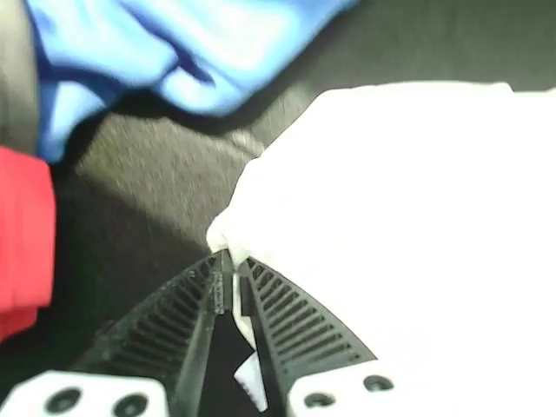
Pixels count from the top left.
(1) Less than 0.41 m between the lens and the surface at 428,29? Write 1 for yes and 0 for no.
Solution: 1
(2) Less than 0.3 m between the lens and the surface at 272,284? Write 1 for yes and 0 for no.
Solution: 1
(3) Less than 0.09 m between the lens and the surface at 477,82? Write 1 for yes and 0 for no.
Solution: 0
(4) Less than 0.3 m between the lens and the surface at 182,46? Write 1 for yes and 0 for no.
Solution: 1
